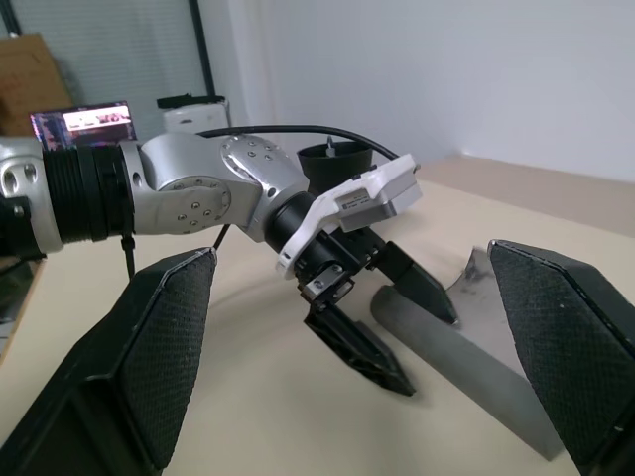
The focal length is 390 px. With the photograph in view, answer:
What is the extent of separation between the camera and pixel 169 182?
227 mm

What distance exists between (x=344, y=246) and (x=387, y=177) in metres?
0.060

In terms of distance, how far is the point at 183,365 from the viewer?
77mm

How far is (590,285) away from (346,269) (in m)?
0.181

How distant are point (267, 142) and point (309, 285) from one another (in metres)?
0.113

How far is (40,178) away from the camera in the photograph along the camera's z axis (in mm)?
204

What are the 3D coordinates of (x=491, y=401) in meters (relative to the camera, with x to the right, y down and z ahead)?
(0.103, 0.094, 0.224)

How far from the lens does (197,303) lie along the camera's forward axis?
8.8 centimetres

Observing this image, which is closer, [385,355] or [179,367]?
[179,367]

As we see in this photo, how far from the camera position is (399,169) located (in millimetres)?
224

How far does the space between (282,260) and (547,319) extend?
0.631 feet

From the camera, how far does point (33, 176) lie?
0.203 metres

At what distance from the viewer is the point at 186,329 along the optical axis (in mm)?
80

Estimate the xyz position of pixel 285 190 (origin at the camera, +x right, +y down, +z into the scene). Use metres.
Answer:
(-0.019, -0.032, 0.268)

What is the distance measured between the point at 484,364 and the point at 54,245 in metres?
0.255

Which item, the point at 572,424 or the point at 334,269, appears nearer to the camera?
the point at 572,424

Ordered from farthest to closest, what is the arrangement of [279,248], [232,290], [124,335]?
1. [232,290]
2. [279,248]
3. [124,335]

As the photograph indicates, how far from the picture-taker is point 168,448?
0.070 m

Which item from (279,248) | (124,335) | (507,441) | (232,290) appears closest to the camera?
(124,335)

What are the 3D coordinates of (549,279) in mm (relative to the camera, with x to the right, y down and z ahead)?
(46, 8, 76)

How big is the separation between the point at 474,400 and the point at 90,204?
25.0 centimetres

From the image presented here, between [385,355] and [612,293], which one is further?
[385,355]

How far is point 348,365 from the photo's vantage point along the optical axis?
0.246 m
